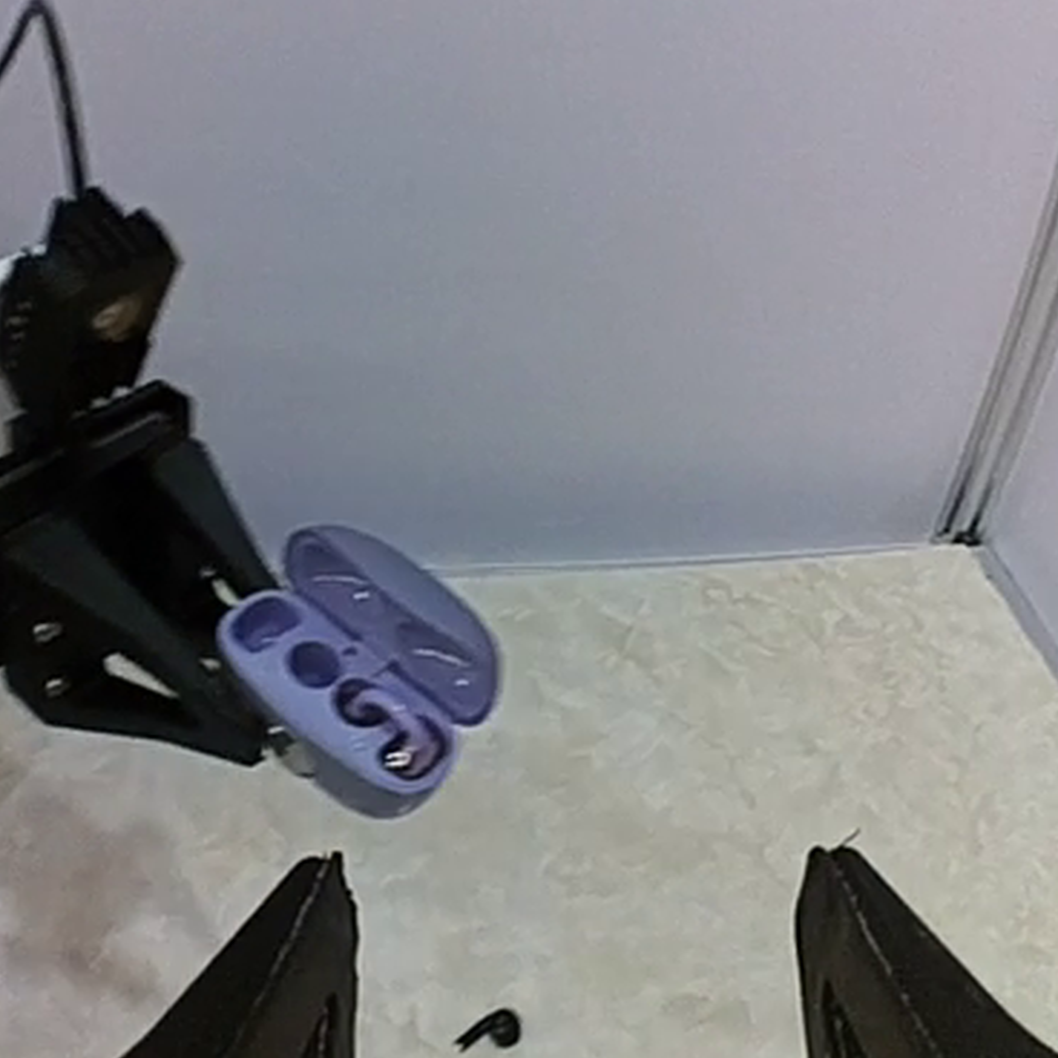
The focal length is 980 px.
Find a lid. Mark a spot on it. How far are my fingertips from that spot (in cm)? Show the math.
Where the fingertips would meet: at (576, 903), depth ≈ 9.3 cm
Lid: at (383, 602), depth ≈ 21.1 cm
Ahead = object depth - fingertip depth = 21.1 - 9.3 = 11.8 cm
Right of the fingertips ≈ -4.1 cm
Down from the fingertips ≈ -0.8 cm
Straight-line distance = √(ahead² + right² + down²) = √(11.8² + (-4.1)² + (-0.8)²) = 12.5 cm
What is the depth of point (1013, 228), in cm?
64.1
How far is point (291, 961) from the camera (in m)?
0.07
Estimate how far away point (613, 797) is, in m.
0.51
